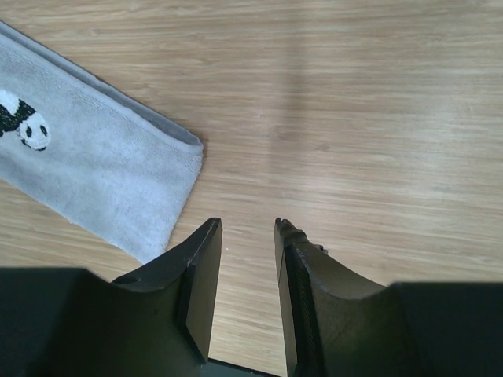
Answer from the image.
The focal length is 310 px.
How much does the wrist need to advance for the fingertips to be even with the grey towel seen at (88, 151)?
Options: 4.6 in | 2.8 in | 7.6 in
4.6 in

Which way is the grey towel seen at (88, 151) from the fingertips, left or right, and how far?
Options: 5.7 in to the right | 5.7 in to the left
5.7 in to the left

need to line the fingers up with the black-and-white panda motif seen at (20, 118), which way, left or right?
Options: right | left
left

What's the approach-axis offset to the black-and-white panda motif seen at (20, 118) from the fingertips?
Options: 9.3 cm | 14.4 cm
14.4 cm

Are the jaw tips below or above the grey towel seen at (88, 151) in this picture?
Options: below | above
below

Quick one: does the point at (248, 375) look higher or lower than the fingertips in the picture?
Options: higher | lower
lower

